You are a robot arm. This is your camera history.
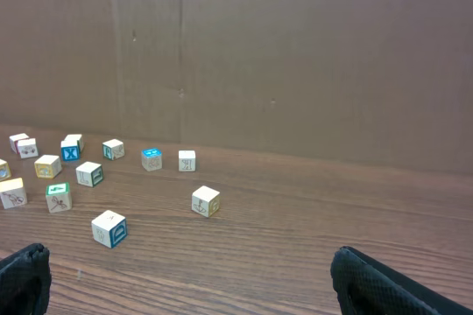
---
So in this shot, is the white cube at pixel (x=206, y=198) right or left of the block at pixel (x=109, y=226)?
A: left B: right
B: right
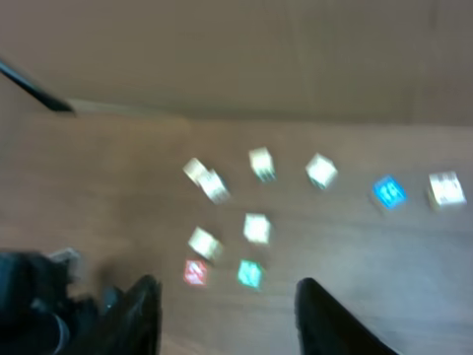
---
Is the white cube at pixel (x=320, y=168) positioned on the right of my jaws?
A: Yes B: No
A: Yes
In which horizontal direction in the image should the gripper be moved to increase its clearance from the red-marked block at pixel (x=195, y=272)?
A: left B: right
B: right
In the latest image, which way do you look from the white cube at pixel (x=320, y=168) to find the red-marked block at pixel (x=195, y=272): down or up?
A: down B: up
A: down
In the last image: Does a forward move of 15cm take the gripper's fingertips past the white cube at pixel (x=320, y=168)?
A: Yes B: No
B: No
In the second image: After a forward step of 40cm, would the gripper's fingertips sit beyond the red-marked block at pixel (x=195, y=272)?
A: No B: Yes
B: Yes
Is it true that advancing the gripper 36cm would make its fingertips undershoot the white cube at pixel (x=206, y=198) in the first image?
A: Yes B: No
B: No
